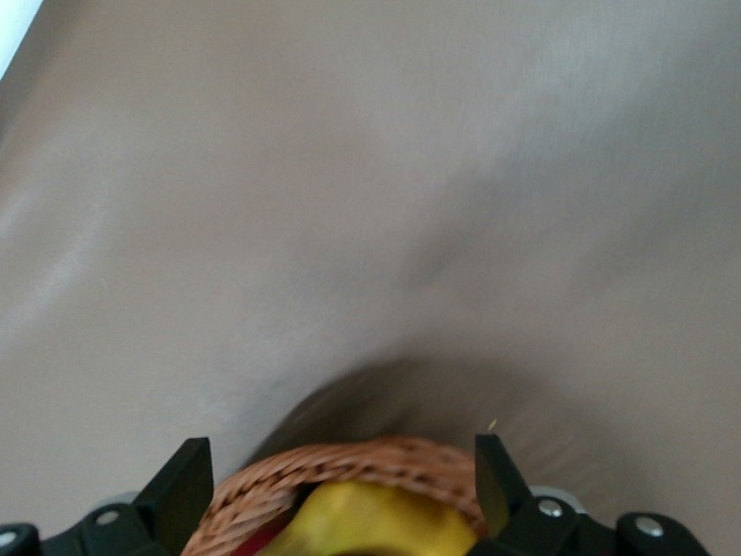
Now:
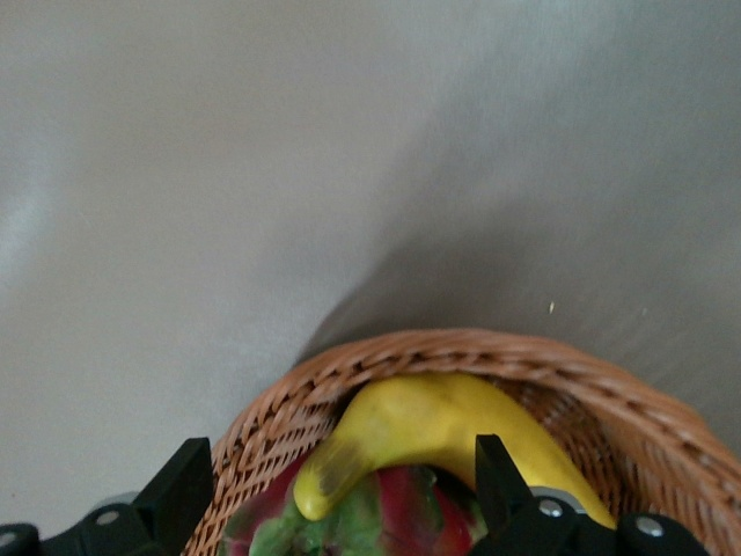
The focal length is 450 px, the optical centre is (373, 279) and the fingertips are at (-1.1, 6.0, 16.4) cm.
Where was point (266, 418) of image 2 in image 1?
[238, 495]
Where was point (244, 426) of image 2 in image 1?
[219, 497]
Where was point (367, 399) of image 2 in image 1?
[324, 496]
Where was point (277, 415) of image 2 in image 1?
[247, 494]
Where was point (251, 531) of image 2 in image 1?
out of view
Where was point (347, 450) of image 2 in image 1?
[299, 542]
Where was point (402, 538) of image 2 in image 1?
out of view
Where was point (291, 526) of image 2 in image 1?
out of view
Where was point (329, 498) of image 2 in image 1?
out of view
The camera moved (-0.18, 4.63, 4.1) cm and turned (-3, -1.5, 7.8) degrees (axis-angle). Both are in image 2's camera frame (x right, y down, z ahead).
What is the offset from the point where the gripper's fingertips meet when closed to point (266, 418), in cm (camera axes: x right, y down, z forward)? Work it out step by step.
Match in image 1: (238, 495)
Lens distortion: small
Corrected for the turn = (238, 495) rotated by (3, 1.5, -7.8) degrees = (282, 480)
Parallax in y = 480 - 418 = 62 px
Pixels from centre = 480 - 279 = 201 px
Depth = (focal length * move down - pixels from centre * move ahead) / parallax = (450 * 4.63 - 201 * 4.1) / 62 = (2083.5 - 824.1) / 62 = 1259.4 / 62 = 20.3 cm
Right of the camera = (x - centre x) * depth / focal length = (266 - 373) * 20.3 / 450 = -4.8 cm
Down from the camera = (y - centre y) * depth / focal length = (418 - 279) * 20.3 / 450 = 6.3 cm
Offset = (right, down, depth) - fingertips = (-4.8, 6.3, 20.3) - (-1.1, 6.0, 16.4) = (-3.7, 0.3, 3.9) cm
Between the fingers? no
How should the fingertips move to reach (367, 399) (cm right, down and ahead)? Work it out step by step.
Match in image 1: (324, 496)
Lens distortion: small
Corrected for the turn = (324, 496) rotated by (3, 1.5, -7.8) degrees = (364, 471)
Parallax in y = 471 - 399 = 72 px
Pixels from centre = 471 - 279 = 192 px
Depth = (focal length * move down - pixels from centre * move ahead) / parallax = (450 * 4.63 - 192 * 4.1) / 72 = (2083.5 - 787.2) / 72 = 1296.3 / 72 = 18.0 cm
Right of the camera = (x - centre x) * depth / focal length = (367 - 373) * 18.0 / 450 = -0.2 cm
Down from the camera = (y - centre y) * depth / focal length = (399 - 279) * 18.0 / 450 = 4.8 cm
Offset = (right, down, depth) - fingertips = (-0.2, 4.8, 18.0) - (-1.1, 6.0, 16.4) = (0.9, -1.2, 1.6) cm
Between the fingers? no
